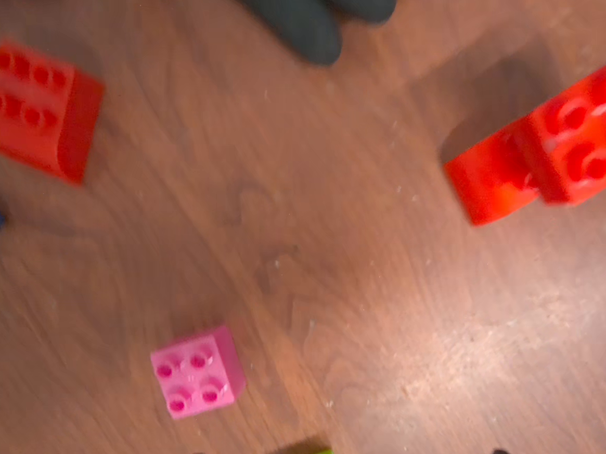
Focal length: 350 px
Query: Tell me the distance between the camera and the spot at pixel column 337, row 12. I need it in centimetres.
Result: 16.9 cm
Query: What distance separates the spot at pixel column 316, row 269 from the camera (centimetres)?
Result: 17.6 cm
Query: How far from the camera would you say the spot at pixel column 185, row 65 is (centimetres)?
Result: 18.0 cm
